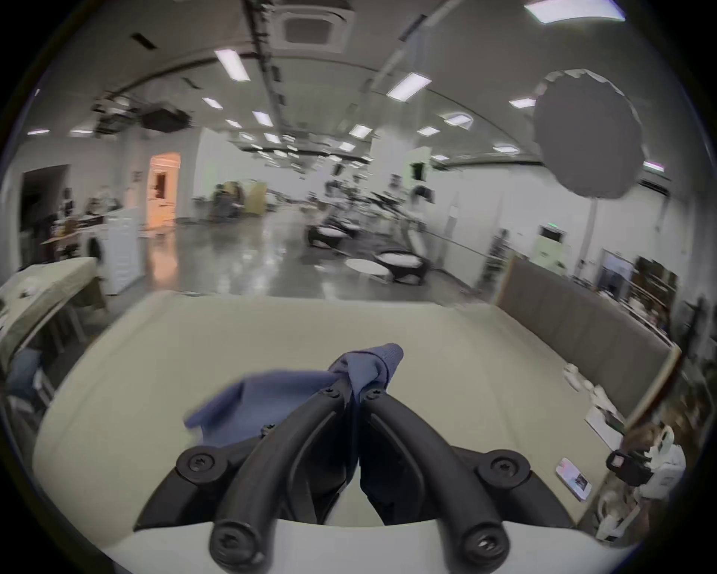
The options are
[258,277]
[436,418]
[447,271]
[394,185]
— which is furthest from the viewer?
[394,185]

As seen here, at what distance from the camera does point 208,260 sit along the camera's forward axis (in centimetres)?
277.6

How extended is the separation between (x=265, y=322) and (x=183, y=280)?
215.8 cm

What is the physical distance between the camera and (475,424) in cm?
42.8

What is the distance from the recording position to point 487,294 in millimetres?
2950

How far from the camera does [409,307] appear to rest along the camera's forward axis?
3.563 ft

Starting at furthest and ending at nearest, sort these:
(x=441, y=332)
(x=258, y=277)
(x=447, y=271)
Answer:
1. (x=447, y=271)
2. (x=258, y=277)
3. (x=441, y=332)

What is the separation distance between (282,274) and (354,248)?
232.6cm

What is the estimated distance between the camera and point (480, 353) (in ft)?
2.42

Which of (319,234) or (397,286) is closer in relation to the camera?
(397,286)

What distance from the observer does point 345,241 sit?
5.08 m

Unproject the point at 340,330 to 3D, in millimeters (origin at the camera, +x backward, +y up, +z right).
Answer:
(-792, -160, -68)

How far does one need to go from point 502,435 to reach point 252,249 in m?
4.21

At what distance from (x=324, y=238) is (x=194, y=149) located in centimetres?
551.8

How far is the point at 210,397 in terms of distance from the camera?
390 mm

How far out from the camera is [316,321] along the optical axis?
818 millimetres

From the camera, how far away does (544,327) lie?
0.81 meters

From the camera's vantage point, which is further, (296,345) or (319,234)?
(319,234)

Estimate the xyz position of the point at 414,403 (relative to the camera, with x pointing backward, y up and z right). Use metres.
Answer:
(-0.498, -0.306, 0.149)

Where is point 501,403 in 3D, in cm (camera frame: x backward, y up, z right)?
(-48.9, -35.4, 43.7)

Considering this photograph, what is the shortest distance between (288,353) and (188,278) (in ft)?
7.86

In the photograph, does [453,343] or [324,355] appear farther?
[453,343]

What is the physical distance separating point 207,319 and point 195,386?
1.168 ft
